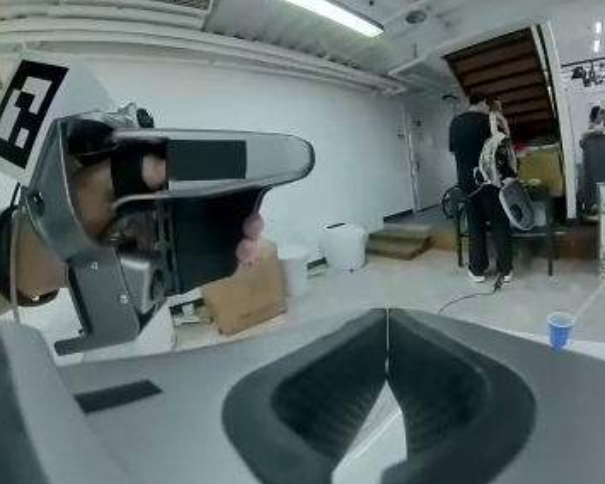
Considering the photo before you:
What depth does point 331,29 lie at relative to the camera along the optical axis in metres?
2.24

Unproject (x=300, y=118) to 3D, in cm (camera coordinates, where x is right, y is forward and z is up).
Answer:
(-8.4, 292.9, 145.8)

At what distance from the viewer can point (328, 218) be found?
3.32m

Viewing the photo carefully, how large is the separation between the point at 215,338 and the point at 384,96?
394.3 cm

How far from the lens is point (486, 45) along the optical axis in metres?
1.97

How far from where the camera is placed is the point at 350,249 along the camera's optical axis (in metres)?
2.97

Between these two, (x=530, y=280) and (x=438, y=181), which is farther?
(x=438, y=181)

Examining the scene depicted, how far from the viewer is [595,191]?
1.40m

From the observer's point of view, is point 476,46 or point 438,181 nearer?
point 476,46

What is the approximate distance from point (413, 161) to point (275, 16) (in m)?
3.24

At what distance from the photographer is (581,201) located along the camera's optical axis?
161.4 centimetres

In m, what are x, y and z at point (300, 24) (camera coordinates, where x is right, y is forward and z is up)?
(-0.182, 2.157, 2.202)

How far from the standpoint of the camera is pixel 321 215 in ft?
10.68

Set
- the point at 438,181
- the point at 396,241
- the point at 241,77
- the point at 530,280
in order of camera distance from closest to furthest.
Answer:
the point at 530,280
the point at 241,77
the point at 396,241
the point at 438,181

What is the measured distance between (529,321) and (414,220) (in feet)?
8.56

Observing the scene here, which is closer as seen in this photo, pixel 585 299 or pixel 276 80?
pixel 585 299

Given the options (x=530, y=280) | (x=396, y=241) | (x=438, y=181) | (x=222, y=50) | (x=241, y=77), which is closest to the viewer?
(x=530, y=280)

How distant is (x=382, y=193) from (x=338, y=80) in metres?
1.82

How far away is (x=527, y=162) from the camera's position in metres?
1.77

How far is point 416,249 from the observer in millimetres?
2924

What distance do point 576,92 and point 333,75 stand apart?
11.014ft

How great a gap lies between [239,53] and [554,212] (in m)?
3.65

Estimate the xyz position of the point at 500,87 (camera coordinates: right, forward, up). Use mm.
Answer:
(2610, 2375, 2080)
